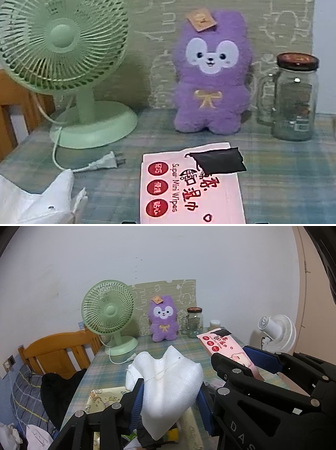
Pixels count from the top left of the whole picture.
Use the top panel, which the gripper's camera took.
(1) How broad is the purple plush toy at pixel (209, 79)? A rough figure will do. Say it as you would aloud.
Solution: Thirteen centimetres.
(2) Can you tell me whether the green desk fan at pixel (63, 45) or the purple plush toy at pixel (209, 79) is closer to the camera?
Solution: The green desk fan.
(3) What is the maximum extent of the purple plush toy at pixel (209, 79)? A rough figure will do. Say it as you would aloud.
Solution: Twenty-two centimetres.
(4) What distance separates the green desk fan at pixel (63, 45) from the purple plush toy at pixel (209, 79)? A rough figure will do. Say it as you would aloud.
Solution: Twenty-five centimetres.
